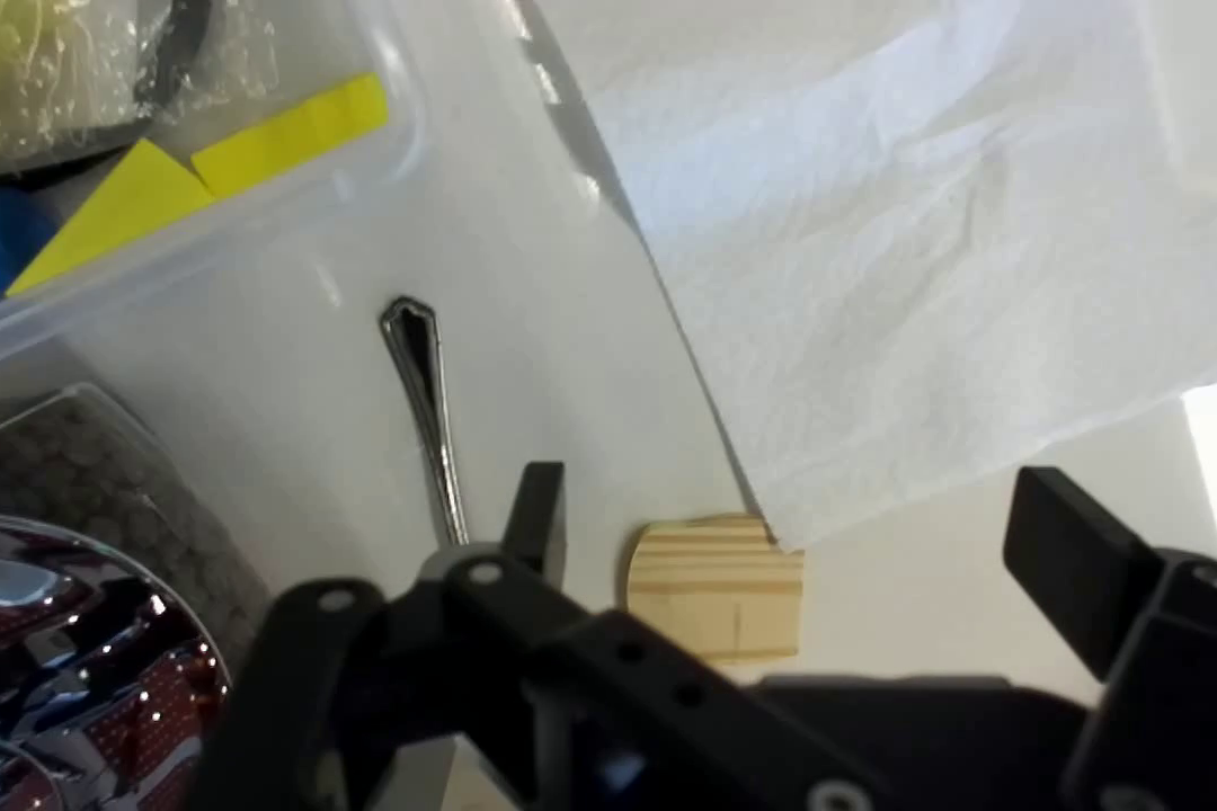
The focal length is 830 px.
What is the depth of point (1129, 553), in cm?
12.5
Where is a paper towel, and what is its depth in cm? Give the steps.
Pixel: (961, 277)
Edge pixels: (664, 283), (1154, 82)
Size in the image = √((1154 − 664)² + (283 − 82)²) = 530 px
Actual size ≈ 17.6 cm
Distance = focal length × actual size / size in the image = 830 × 17.6 / 530 = 27.6 cm
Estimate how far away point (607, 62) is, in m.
0.270
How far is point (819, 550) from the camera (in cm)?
32.5
